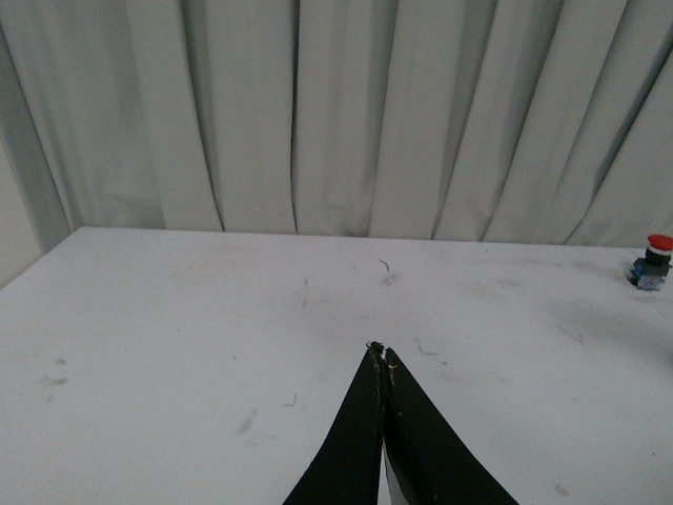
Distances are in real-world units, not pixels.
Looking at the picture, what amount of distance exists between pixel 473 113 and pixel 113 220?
588 mm

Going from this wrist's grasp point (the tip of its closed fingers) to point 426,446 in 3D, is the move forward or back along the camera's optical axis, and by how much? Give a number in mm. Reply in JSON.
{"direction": "back", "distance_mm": 34}

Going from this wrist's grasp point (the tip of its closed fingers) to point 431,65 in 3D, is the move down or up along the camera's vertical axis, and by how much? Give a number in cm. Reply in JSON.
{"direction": "up", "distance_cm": 26.4}

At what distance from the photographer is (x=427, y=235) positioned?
0.689 meters

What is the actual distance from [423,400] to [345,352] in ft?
1.294

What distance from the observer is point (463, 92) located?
21.79 inches

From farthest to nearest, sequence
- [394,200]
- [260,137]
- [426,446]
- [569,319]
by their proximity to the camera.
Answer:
1. [394,200]
2. [260,137]
3. [569,319]
4. [426,446]

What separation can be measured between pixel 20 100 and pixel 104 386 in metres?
0.432

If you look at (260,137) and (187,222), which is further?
(187,222)

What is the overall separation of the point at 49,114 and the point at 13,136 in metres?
0.057

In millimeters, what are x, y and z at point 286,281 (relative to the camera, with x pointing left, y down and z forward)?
(70, 31, 582)

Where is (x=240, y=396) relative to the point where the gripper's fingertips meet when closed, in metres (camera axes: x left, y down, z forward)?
(0.103, 0.112, 0.306)

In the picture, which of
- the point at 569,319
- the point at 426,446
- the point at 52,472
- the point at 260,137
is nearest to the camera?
the point at 426,446

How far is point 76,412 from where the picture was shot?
38.3 cm

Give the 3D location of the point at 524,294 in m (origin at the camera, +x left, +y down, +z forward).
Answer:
(-0.259, 0.049, 0.578)

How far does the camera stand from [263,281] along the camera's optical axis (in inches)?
22.81

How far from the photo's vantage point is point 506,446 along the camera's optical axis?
1.217ft

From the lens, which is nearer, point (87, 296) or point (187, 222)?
point (87, 296)

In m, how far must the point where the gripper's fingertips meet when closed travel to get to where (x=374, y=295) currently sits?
0.464

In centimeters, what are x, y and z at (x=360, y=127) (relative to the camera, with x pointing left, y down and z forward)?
(-3.2, -18.2, 58.2)

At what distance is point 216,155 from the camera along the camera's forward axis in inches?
24.17

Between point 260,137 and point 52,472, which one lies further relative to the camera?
point 260,137

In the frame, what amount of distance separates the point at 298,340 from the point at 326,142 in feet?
0.934

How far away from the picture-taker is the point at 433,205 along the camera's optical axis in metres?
0.650

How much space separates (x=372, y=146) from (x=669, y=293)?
474mm

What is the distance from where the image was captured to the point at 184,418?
383 millimetres

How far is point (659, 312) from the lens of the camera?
55.2 cm
